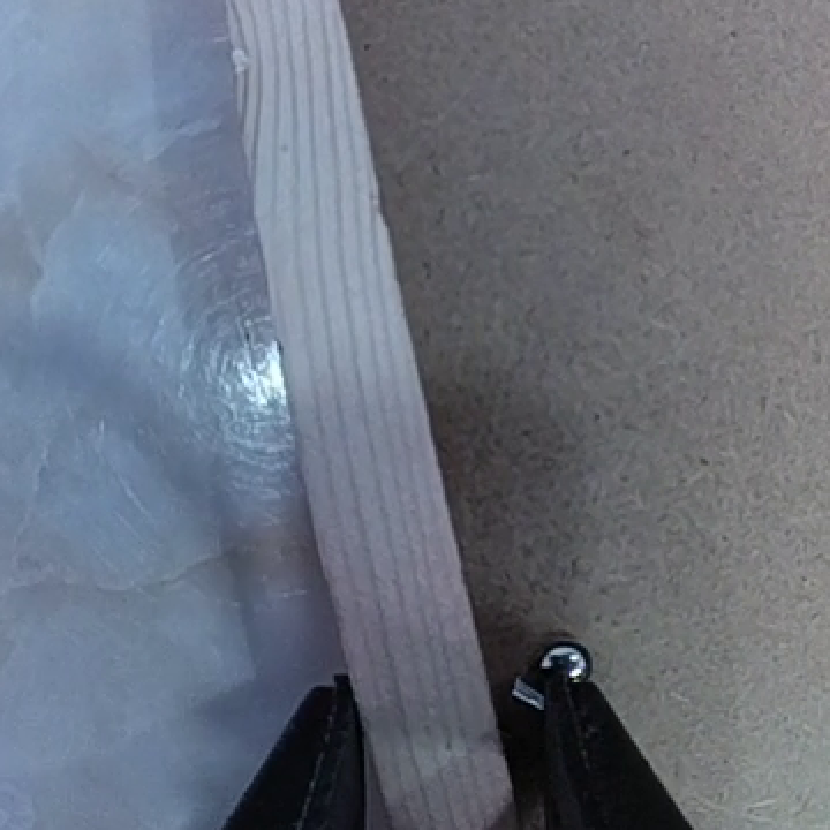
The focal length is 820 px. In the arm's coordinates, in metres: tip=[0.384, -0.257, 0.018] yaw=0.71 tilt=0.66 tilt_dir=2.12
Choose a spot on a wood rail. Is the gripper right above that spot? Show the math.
Wood rail: at (335, 337)
Where the gripper would land: (450, 717)
Error right in the image: about -0.013 m
Error up in the image: about 0.048 m
Image right, in the arm's axes = (cos(yaw), sin(yaw)) = (cos(0.71), sin(0.71)) = (0.758, 0.652)
Image up, in the arm's axes = (-sin(yaw), cos(yaw)) = (-0.652, 0.758)
Move = error right * image right + error up * image up = -0.013 * (0.758, 0.652) + 0.048 * (-0.652, 0.758) = (-0.041, 0.028) m
Target = tip + move = (0.384, -0.257) + (-0.041, 0.028) = (0.343, -0.229) m
Length of the move = sqrt((-0.041)^2 + 0.028^2) = 0.050 m
Lined up (within 0.02 m)? 0.050 >= 0.02, so no
